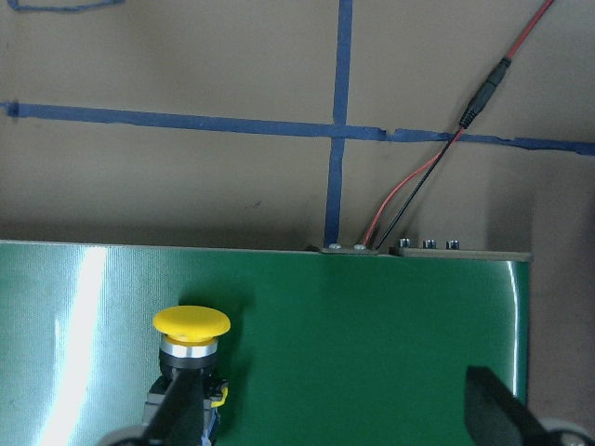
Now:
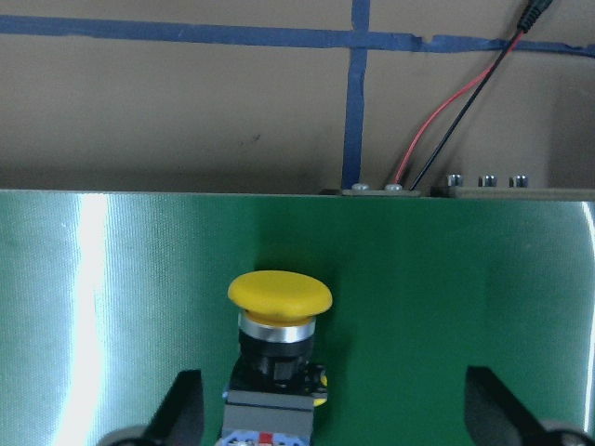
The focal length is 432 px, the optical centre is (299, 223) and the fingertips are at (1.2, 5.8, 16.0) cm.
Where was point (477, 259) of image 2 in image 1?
[415, 304]
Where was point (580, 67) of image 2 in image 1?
[510, 154]
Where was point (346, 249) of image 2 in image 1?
[314, 294]
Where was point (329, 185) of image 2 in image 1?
[314, 242]
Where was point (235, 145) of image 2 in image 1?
[241, 209]
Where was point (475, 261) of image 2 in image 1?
[413, 306]
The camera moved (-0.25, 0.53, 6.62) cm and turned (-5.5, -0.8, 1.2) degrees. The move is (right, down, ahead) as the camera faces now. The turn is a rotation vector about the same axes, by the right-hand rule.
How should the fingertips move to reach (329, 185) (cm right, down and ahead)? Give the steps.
In image 1: (314, 242)
Lens distortion: small
Without the rotation = (314, 242) rotated by (5.5, 0.8, -1.2) degrees = (320, 200)
Disparity in y = 200 - 185 = 15 px
Pixels from centre = 200 - 223 = -23 px
Depth = (focal length × move down - pixels from centre × move ahead) / disparity = (432 × 0.53 - (-23) × 6.62) / 15 = (228.96 - (-152.26)) / 15 = 381.22 / 15 = 25.4 cm
Right of the camera = (x - centre x) × depth / focal length = (329 - 299) × 25.4 / 432 = 1.8 cm
Down from the camera = (y - centre y) × depth / focal length = (185 - 223) × 25.4 / 432 = -2.2 cm
From the fingertips = (right, down, depth) - fingertips = (1.8, -2.2, 25.4) - (1.2, 5.8, 16.0) = (0.6, -8.0, 9.4) cm
Would the fingertips close on that exact spot? no
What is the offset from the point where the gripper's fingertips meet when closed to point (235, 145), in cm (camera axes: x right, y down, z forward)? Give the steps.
In image 1: (241, 209)
Lens distortion: small
Without the rotation = (241, 209) rotated by (5.5, 0.8, -1.2) degrees = (246, 168)
Disparity in y = 168 - 145 = 23 px
Pixels from centre = 168 - 223 = -55 px
Depth = (focal length × move down - pixels from centre × move ahead) / disparity = (432 × 0.53 - (-55) × 6.62) / 23 = (228.96 - (-364.1)) / 23 = 593.06 / 23 = 25.8 cm
Right of the camera = (x - centre x) × depth / focal length = (235 - 299) × 25.8 / 432 = -3.8 cm
Down from the camera = (y - centre y) × depth / focal length = (145 - 223) × 25.8 / 432 = -4.7 cm
From the fingertips = (right, down, depth) - fingertips = (-3.8, -4.7, 25.8) - (1.2, 5.8, 16.0) = (-5.0, -10.5, 9.8) cm
Would the fingertips close on that exact spot? no
